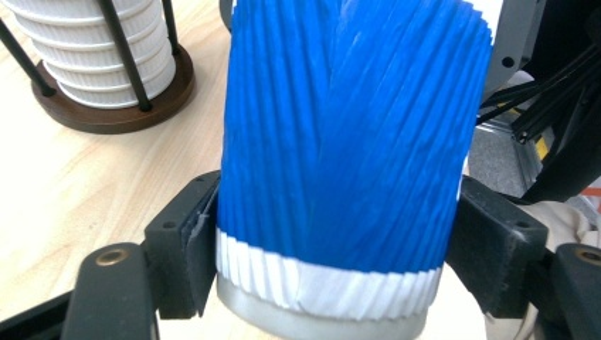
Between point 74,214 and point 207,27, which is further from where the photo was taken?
point 207,27

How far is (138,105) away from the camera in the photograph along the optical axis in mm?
209

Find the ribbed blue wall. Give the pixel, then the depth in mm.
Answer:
(340, 142), 56 mm

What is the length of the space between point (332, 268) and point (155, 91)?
20.4cm

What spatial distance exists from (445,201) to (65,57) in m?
0.212

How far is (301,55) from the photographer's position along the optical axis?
5.4 cm

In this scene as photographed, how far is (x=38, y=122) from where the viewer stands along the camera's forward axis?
20.5cm

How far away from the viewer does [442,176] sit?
63mm

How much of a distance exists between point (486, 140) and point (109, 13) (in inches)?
54.49

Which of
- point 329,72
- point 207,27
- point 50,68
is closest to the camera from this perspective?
point 329,72

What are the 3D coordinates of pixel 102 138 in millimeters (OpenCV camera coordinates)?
(-134, -22, 207)

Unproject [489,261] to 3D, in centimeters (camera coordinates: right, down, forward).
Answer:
(4.3, 2.1, 7.0)

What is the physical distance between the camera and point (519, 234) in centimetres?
6.3

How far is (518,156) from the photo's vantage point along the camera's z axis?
122.3cm

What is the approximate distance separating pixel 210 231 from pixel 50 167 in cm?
17.4

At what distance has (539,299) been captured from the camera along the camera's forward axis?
6.1 cm

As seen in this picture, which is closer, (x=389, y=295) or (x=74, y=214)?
(x=389, y=295)

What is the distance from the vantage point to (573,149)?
0.452 metres
